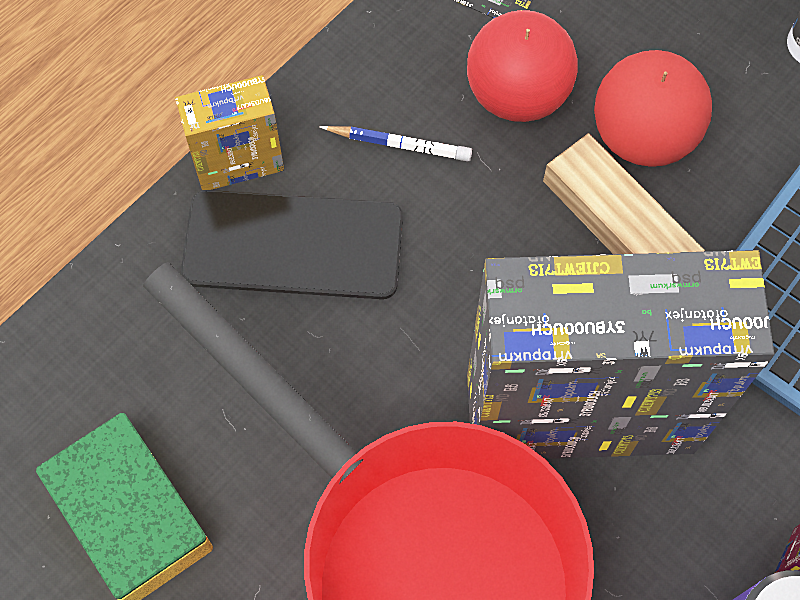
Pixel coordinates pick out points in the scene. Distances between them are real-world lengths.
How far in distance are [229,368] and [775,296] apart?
1.267 feet

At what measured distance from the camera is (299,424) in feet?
2.599

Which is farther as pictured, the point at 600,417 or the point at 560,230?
the point at 560,230

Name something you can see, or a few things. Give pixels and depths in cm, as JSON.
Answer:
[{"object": "phone", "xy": [293, 244], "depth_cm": 93.8}, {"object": "block", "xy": [613, 202], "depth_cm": 92.8}]

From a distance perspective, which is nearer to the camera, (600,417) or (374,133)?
(600,417)

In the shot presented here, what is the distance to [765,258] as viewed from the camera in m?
0.925

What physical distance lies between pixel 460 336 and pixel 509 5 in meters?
0.278

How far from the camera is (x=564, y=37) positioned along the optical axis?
93.7 cm

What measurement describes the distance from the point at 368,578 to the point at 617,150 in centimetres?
34.8

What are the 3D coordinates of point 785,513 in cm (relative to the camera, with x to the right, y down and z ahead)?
(25.7, 14.3, 87.5)

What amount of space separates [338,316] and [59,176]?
884 mm

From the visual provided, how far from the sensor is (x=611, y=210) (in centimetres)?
92.5

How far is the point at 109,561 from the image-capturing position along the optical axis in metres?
0.824

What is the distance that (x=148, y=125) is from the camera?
1.725 m

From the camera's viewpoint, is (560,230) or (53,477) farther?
(560,230)

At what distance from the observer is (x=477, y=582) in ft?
2.800

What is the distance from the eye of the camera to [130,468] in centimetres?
84.6

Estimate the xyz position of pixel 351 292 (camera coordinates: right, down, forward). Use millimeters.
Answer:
(-34, -5, 925)
